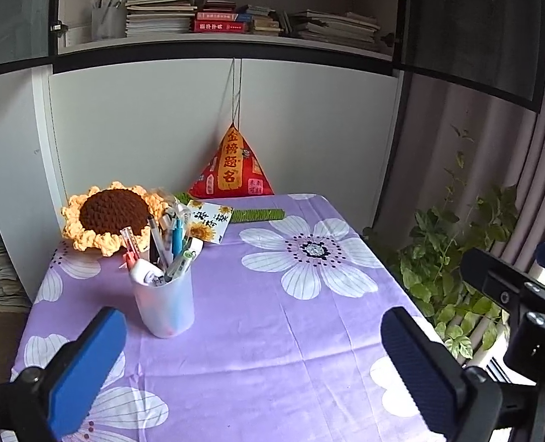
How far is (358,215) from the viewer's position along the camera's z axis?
1.114m

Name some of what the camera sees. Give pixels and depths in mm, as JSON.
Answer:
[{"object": "knitted sunflower", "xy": [114, 214], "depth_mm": 462}, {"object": "red triangle pillow", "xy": [234, 169], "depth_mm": 727}, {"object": "long green knitted stem", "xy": [256, 216], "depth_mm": 606}, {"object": "purple flower cloth", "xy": [256, 345], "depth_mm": 360}]

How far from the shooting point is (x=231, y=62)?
0.713 meters

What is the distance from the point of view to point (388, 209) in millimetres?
1127

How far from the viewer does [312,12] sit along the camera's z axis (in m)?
0.793

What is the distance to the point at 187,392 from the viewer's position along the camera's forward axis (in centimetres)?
29.0

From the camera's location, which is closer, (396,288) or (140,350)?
(140,350)

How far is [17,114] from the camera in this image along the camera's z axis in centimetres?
52.9

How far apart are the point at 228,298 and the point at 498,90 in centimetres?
76.6

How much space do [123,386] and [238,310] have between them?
0.612ft

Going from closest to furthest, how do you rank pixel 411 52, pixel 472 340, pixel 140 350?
pixel 140 350
pixel 472 340
pixel 411 52

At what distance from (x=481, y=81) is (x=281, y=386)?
0.815m

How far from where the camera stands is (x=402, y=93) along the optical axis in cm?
91.5

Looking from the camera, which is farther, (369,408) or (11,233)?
(11,233)

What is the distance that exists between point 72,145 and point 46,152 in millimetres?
79

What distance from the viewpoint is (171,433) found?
0.243 meters

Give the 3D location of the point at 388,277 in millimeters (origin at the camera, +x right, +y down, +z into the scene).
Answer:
(201, 96, 495)

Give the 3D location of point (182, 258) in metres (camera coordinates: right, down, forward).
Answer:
(-0.095, 0.040, 0.313)
